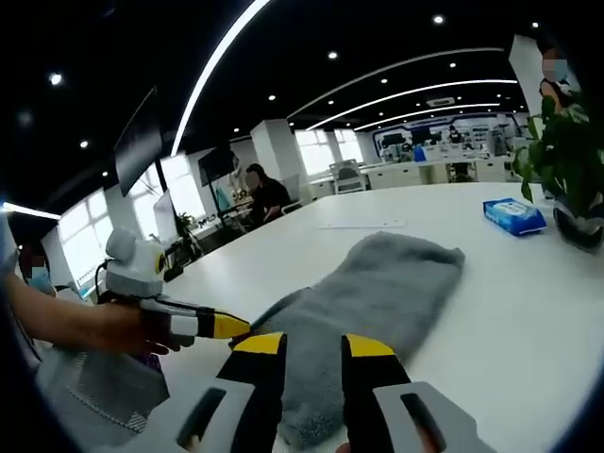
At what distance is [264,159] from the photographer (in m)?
3.884

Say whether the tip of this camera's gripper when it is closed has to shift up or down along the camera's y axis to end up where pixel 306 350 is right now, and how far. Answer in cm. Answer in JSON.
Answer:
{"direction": "down", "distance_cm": 5.3}

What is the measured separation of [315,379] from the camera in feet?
0.455

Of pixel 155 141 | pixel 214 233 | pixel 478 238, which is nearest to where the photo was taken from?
pixel 478 238

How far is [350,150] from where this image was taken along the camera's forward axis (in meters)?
5.321

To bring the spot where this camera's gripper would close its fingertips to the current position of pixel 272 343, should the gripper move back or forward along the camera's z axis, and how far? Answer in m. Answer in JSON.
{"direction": "back", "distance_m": 0.035}

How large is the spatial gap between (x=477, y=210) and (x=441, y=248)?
31.6 cm

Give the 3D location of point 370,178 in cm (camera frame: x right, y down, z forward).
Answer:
(82.1, -87.1, 258.9)

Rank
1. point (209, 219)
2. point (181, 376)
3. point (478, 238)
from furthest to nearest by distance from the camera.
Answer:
point (209, 219), point (478, 238), point (181, 376)

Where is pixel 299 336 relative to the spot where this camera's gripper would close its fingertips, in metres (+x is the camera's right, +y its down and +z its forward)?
(-0.024, 0.047, 0.070)

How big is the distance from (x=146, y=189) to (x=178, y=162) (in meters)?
0.963

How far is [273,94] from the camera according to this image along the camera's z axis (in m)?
2.994

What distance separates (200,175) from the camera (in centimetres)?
189.8

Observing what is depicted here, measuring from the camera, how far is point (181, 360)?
213mm

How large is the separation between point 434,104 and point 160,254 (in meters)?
6.730

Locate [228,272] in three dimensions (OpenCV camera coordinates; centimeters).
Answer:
(-22.8, 8.5, 51.5)

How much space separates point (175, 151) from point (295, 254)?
429.3 centimetres

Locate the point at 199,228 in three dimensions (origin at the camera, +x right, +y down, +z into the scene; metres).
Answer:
(-1.474, -0.167, 2.335)

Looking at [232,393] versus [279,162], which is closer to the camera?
[232,393]

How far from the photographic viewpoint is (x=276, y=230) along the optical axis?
81.3 centimetres

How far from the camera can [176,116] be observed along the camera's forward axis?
2.355m

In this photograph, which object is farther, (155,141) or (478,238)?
(155,141)

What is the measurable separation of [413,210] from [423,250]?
1.141 ft

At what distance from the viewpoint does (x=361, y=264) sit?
29.7 cm

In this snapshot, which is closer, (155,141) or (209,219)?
(155,141)

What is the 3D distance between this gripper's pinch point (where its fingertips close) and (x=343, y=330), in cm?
7.8

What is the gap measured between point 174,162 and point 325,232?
14.754 feet
